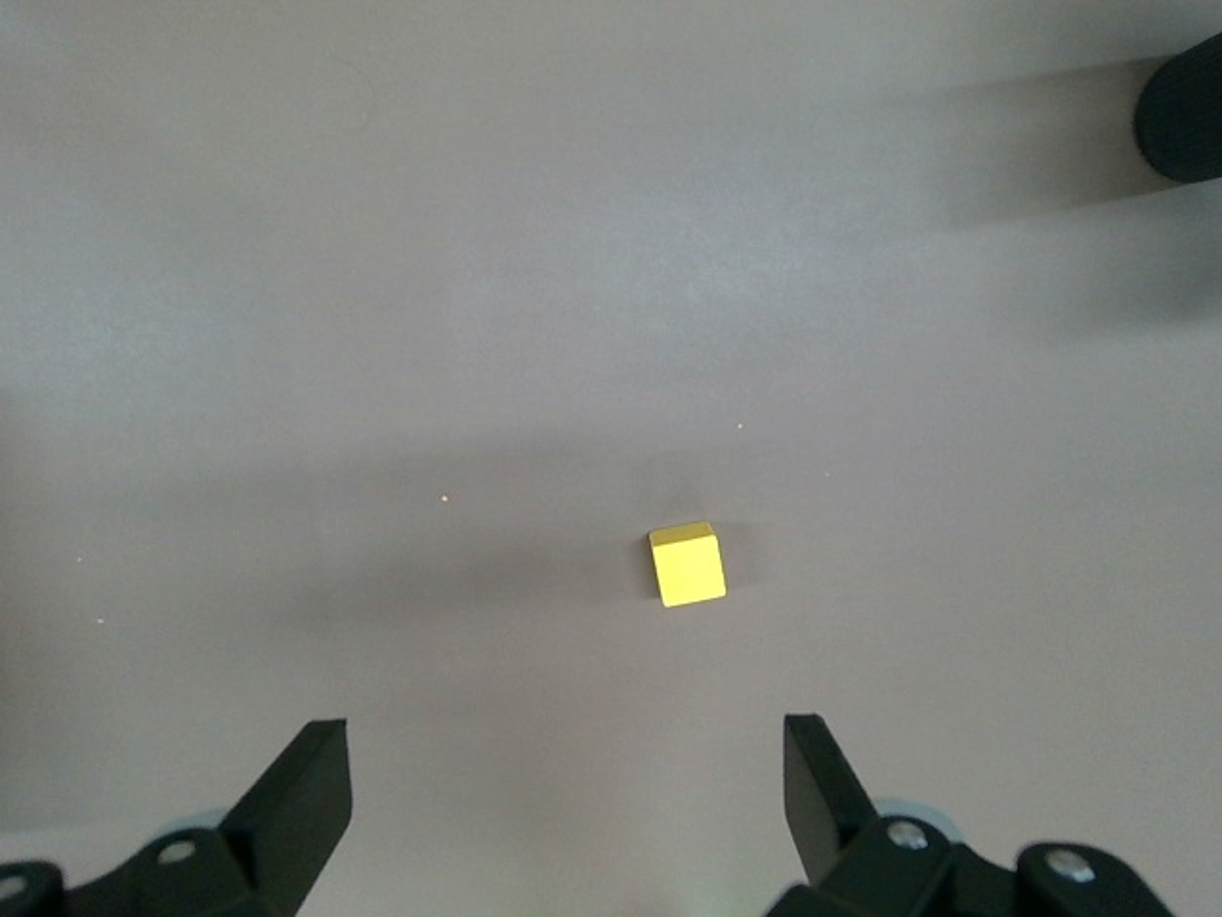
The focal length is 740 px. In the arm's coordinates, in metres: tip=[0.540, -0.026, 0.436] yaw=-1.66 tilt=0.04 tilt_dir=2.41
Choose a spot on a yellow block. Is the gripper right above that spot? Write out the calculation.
Yellow block: at (684, 553)
Spot straight below the gripper: (610, 454)
Error right in the picture: about 0.057 m
Error up in the picture: about -0.068 m
Picture right, in the arm's axes = (cos(yaw), sin(yaw)) = (cos(-1.66), sin(-1.66)) = (-0.089, -0.996)
Picture up, in the arm's axes = (-sin(yaw), cos(yaw)) = (0.996, -0.089)
Move = error right * picture right + error up * picture up = 0.057 * (-0.089, -0.996) + (-0.068) * (0.996, -0.089) = (-0.073, -0.051) m
New position = tip + move = (0.540, -0.026) + (-0.073, -0.051) = (0.467, -0.077) m
Distance to move = sqrt((-0.073)^2 + (-0.051)^2) = 0.089 m
Lined up (within 0.02 m)? 0.089 >= 0.02, so no
